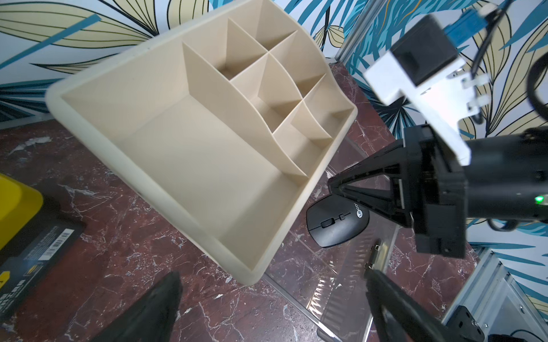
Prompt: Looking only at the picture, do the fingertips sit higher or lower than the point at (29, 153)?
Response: lower

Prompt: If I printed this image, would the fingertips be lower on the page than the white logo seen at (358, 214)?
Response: yes

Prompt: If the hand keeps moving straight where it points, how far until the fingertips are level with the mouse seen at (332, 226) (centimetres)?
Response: 11.9 cm

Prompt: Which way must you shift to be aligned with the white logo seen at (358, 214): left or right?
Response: right

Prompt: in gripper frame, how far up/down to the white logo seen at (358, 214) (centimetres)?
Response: down 7.0 cm

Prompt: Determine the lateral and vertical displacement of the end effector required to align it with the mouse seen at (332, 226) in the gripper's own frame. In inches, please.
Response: right 2.8 in and down 3.0 in

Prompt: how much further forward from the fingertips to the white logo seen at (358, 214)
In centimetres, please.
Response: 13.2 cm

